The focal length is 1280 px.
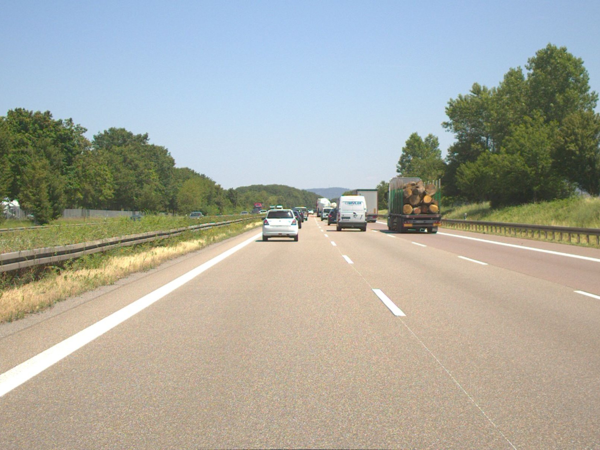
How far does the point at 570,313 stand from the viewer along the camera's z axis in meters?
19.0

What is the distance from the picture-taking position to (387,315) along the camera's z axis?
720 inches

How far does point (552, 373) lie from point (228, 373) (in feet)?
9.84

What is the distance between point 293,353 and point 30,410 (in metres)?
4.28

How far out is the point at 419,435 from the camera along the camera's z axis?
8653mm

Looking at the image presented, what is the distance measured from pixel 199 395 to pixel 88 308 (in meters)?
9.19

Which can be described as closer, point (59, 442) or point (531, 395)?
point (59, 442)

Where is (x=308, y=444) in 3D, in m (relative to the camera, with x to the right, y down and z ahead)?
(0.05, 1.42, 8.33)

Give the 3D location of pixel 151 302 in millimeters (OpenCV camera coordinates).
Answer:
(-2331, 1212, 20169)

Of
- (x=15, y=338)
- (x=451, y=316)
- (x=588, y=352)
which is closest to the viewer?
(x=588, y=352)

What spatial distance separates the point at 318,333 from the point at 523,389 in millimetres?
5023

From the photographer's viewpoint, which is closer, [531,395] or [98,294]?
[531,395]

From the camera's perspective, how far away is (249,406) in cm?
988

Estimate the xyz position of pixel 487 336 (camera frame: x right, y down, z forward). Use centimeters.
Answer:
(225, 133, 1544)

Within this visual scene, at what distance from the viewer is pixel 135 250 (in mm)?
35107

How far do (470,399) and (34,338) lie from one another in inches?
252

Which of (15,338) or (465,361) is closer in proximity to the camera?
(465,361)

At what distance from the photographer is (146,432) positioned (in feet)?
28.8

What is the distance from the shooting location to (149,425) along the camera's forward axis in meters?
9.09

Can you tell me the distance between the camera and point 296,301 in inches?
811

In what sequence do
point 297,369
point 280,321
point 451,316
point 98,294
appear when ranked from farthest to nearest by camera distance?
point 98,294
point 451,316
point 280,321
point 297,369

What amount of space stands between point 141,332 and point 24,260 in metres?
7.45

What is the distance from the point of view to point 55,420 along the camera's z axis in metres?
9.20
